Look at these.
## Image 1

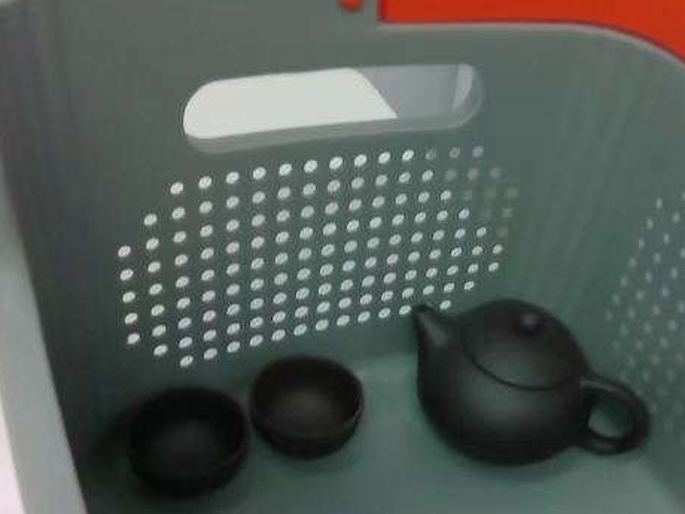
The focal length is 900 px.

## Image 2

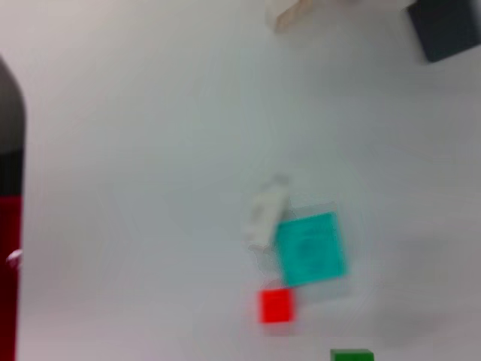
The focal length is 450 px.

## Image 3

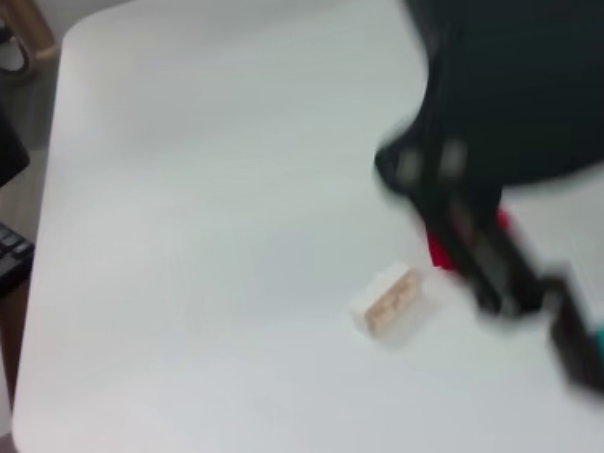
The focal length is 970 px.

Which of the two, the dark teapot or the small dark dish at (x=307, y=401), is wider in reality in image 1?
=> The dark teapot.
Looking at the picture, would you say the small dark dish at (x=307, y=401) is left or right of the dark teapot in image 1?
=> Left.
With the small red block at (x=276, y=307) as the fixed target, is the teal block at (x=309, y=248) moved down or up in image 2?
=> Down.
